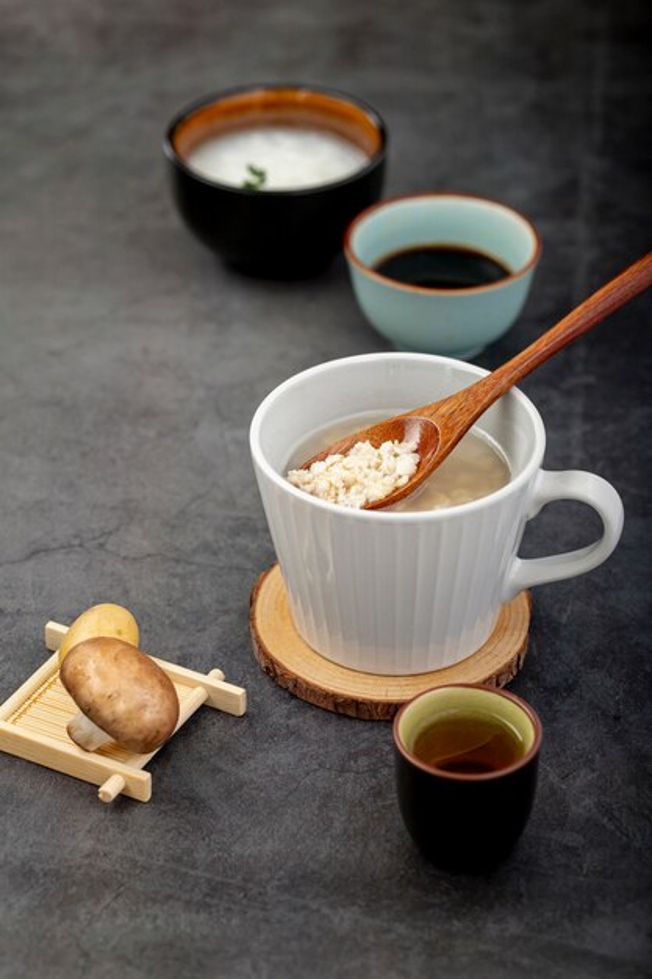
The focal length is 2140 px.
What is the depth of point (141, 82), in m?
1.12
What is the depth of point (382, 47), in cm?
116.1
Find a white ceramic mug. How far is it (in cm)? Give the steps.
Position in the image: (410, 554)
Edges: (250, 444), (582, 573)
Size in pixels = sqrt((582 - 250)**2 + (573 - 444)**2) = 356 px
Actual size ~ 11.8 cm
Distance = focal length * actual size / size in pixels = 2140 * 11.8 / 356 = 70.9 cm
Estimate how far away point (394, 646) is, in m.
0.72
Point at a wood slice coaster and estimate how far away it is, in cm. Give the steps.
Position in the image: (369, 687)
Edges: (254, 652), (519, 665)
Size in pixels = sqrt((519 - 254)**2 + (665 - 652)**2) = 265 px
Actual size ~ 9.1 cm
Distance = focal length * actual size / size in pixels = 2140 * 9.1 / 265 = 73.5 cm
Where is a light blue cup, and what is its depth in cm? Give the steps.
Position in the image: (433, 305)
Edges: (349, 268), (532, 274)
Size in pixels = sqrt((532 - 349)**2 + (274 - 268)**2) = 183 px
Actual size ~ 7.5 cm
Distance = focal length * actual size / size in pixels = 2140 * 7.5 / 183 = 87.7 cm
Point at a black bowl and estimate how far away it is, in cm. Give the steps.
Position in the image: (275, 213)
Edges: (177, 202), (385, 155)
Size in pixels = sqrt((385 - 177)**2 + (202 - 155)**2) = 213 px
Actual size ~ 9.2 cm
Distance = focal length * actual size / size in pixels = 2140 * 9.2 / 213 = 92.4 cm
